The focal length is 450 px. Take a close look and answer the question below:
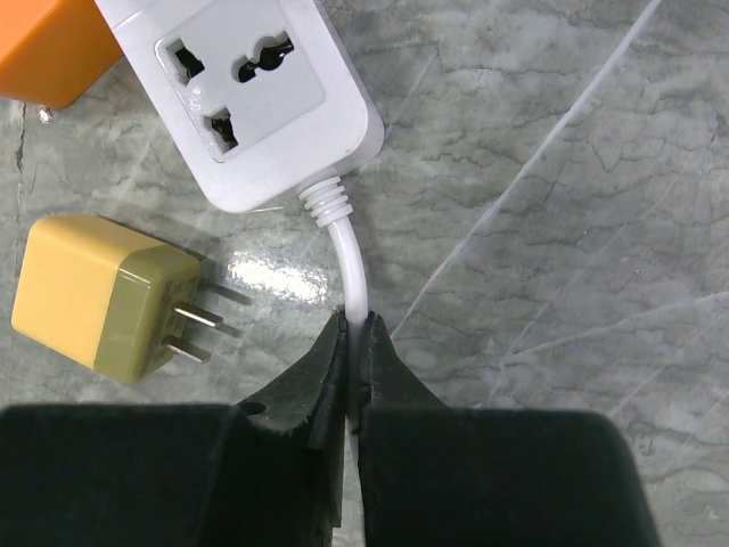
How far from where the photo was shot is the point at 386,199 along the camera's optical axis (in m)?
0.143

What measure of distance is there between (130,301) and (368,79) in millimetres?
97

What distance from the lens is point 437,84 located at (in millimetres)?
134

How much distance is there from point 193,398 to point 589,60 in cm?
17.2

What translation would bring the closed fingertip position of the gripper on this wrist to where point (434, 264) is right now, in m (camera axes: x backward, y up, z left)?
(0.004, 0.020, -0.025)

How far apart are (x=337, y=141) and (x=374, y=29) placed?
4.7 cm

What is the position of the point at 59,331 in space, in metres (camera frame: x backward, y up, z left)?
(-0.135, -0.018, 0.096)

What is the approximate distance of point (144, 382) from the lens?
0.546 feet

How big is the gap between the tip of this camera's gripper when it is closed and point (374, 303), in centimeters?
1.0

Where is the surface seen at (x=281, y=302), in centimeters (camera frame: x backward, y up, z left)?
(-15.4, -1.1, 3.1)

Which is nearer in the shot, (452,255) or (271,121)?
(271,121)

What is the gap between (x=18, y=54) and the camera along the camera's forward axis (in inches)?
4.68

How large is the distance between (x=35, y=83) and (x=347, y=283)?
4.31 inches

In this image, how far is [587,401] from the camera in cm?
14.8

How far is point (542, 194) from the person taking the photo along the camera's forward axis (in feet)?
0.449

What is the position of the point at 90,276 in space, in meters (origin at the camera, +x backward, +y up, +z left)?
(-0.130, -0.002, 0.083)

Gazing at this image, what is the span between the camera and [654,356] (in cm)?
14.3

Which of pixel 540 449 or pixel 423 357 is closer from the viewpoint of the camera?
pixel 540 449

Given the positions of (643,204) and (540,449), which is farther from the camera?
(643,204)

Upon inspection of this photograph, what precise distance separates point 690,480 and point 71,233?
0.703ft

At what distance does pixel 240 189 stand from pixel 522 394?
0.110m

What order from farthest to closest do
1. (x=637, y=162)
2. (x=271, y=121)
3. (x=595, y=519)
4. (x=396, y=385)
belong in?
(x=637, y=162), (x=271, y=121), (x=396, y=385), (x=595, y=519)

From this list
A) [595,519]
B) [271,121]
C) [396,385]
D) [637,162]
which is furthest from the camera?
[637,162]

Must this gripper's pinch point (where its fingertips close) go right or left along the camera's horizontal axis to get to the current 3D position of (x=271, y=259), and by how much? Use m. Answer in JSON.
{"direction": "left", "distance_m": 0.029}

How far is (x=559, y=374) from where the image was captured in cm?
14.7

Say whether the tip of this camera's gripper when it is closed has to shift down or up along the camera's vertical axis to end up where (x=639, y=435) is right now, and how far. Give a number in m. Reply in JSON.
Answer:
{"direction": "down", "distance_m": 0.037}

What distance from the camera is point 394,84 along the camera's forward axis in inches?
5.33
